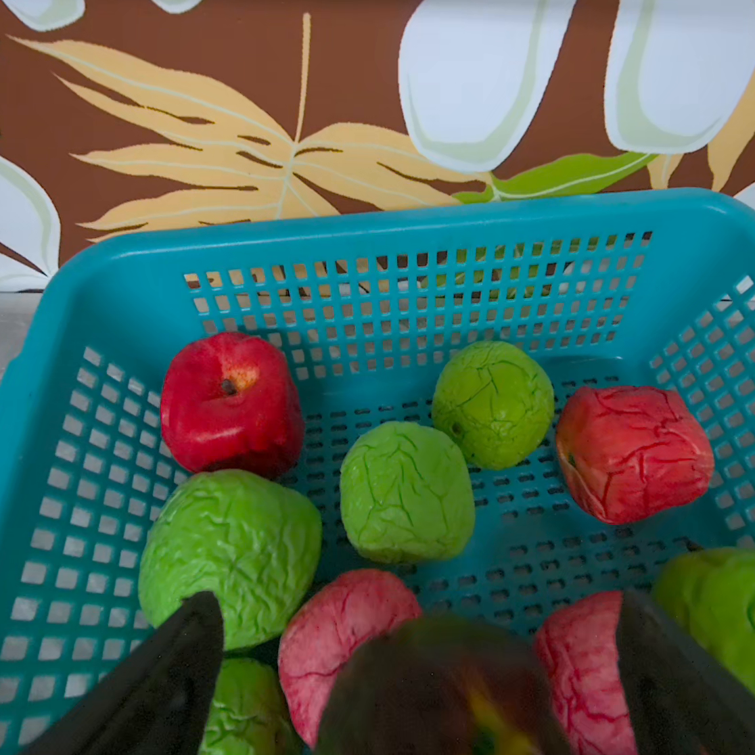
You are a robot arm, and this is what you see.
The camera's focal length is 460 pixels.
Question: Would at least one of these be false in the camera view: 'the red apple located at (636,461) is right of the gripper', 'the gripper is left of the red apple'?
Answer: No

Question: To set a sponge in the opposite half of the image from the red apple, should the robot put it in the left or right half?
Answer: Left

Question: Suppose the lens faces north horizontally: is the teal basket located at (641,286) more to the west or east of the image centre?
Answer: East

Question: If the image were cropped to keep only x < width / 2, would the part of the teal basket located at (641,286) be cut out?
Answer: Yes

